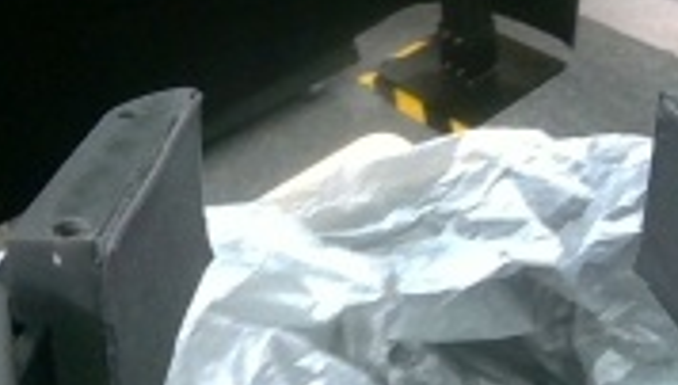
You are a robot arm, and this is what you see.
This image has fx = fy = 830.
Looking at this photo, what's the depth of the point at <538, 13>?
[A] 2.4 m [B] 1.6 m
B
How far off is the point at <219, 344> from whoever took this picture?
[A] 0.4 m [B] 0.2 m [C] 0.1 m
B
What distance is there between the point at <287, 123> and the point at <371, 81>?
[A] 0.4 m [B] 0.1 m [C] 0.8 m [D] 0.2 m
D
